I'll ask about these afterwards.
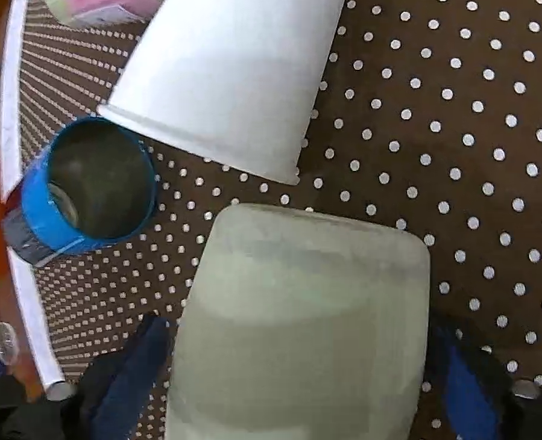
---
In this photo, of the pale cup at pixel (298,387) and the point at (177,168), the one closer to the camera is the pale cup at pixel (298,387).
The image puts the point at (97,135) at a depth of 7.0 inches.
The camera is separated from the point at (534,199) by 3.7 inches.
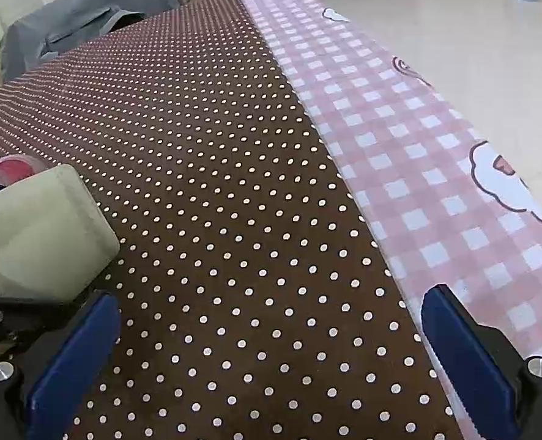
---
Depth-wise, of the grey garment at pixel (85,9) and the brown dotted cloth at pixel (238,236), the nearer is the brown dotted cloth.
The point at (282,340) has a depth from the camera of 6.3 inches.
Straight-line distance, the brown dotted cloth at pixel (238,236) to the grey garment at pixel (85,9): 32.7 inches.
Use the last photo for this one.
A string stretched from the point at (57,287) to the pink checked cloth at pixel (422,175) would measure 8.0 inches.
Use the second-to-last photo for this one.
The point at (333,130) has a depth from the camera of 5.2 inches.
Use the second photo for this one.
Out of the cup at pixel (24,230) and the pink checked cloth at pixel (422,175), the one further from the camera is the pink checked cloth.
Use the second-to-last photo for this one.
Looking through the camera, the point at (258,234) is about 3.8 inches away.
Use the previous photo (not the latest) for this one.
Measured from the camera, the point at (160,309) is 7.6 inches away.
